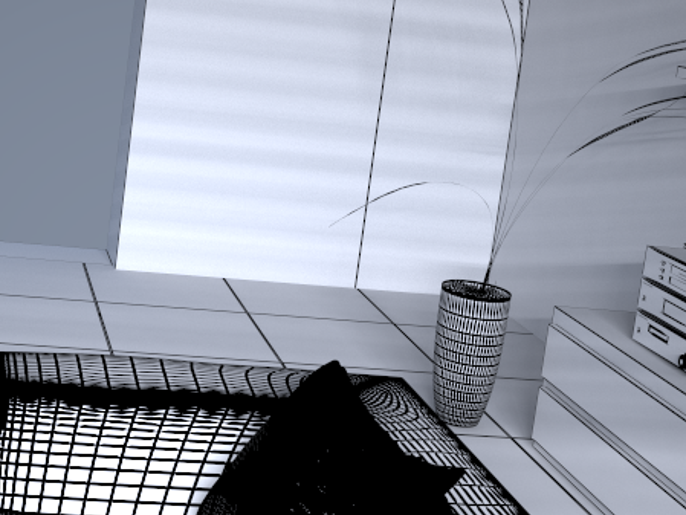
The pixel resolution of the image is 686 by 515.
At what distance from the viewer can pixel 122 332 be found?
191 inches

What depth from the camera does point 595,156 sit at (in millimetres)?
5268

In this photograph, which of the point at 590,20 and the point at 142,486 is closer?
the point at 142,486

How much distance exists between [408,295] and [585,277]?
98 cm

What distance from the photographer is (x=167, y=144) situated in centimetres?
564

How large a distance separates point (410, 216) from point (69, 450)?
3.56 meters

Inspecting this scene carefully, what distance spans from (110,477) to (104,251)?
3.48 m

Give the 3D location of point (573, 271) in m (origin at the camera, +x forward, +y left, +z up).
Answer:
(5.39, -0.88, -0.04)

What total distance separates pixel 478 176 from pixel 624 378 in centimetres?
236

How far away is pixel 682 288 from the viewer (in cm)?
374

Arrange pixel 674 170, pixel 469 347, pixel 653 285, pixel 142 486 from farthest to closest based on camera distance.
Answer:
pixel 674 170 → pixel 469 347 → pixel 653 285 → pixel 142 486

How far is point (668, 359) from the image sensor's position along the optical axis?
3788 millimetres

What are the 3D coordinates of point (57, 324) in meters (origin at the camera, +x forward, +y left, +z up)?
(4.82, 1.03, -0.24)

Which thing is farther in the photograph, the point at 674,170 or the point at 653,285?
the point at 674,170

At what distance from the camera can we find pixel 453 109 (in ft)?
19.5

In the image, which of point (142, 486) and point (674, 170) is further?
point (674, 170)

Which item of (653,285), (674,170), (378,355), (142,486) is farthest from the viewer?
(378,355)

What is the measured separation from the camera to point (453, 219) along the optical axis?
606cm

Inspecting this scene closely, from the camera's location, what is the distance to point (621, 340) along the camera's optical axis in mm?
3974

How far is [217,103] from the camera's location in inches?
223

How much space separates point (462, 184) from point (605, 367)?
224 cm

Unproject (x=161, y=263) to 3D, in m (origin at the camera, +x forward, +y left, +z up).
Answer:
(5.76, 0.78, -0.03)

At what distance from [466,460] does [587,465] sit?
1.52 metres
